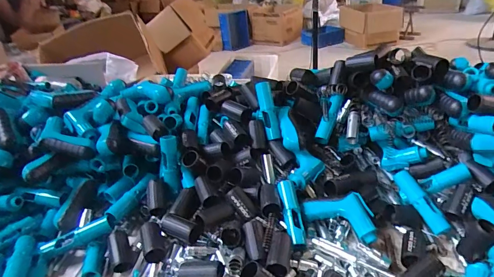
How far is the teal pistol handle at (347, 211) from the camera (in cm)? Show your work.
Endpoints: (302, 204), (376, 232)
Real size: about 13.8 cm
Size in pixels = sqrt((376 - 302)^2 + (232 - 204)^2) = 79 px
Focal length: about 350 px
Depth = focal length * real size / size in pixels = 350 * 13.8 / 79 = 61.1 cm
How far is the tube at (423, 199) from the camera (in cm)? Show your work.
Endpoints: (396, 172), (446, 232)
Real size: about 13.6 cm
Size in pixels = sqrt((446 - 396)^2 + (232 - 172)^2) = 78 px
Depth = focal length * real size / size in pixels = 350 * 13.6 / 78 = 61.0 cm
